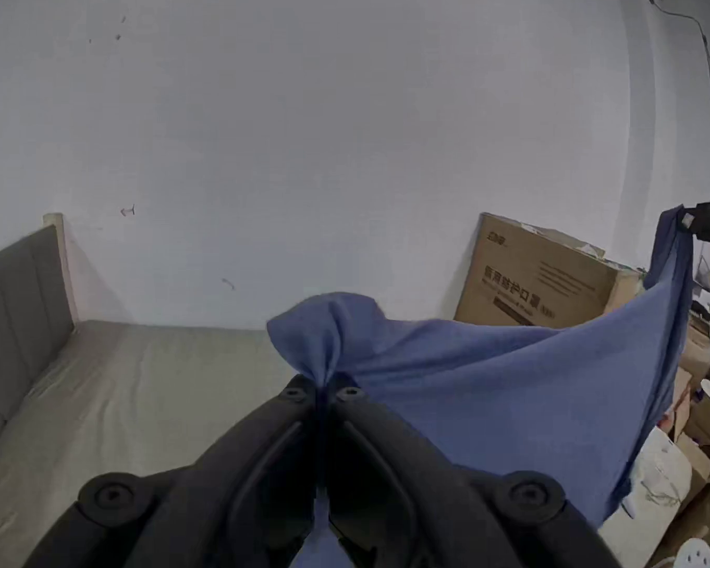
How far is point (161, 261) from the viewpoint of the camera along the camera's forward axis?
79.4 cm

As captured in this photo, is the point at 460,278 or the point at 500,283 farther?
the point at 460,278

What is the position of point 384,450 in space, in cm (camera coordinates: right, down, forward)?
(0.9, 4.3, 7.0)

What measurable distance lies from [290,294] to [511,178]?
0.988m

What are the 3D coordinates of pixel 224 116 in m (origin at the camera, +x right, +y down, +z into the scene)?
(-0.361, -0.469, 0.688)

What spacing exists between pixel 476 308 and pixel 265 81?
1108 millimetres

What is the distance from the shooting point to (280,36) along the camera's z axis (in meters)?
0.630

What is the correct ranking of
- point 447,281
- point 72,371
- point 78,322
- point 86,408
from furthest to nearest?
point 447,281
point 78,322
point 72,371
point 86,408

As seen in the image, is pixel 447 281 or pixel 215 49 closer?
pixel 215 49

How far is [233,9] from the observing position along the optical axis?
1.784 feet

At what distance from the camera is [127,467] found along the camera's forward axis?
0.405 m

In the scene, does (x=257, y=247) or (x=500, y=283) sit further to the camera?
(x=500, y=283)

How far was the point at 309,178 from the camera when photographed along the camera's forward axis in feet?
2.775

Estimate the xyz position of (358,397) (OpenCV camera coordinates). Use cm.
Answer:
(0.2, 3.8, 9.4)

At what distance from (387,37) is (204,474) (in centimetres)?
106.0

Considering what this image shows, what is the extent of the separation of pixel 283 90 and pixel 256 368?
81.1 centimetres

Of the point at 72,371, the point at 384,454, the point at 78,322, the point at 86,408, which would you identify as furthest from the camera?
the point at 78,322

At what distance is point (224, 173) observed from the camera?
75.7 centimetres

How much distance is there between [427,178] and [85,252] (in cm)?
119.2

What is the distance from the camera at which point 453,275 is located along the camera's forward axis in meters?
1.185

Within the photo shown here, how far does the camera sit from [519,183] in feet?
3.614

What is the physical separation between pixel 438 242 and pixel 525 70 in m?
0.834

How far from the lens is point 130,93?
55.5 centimetres
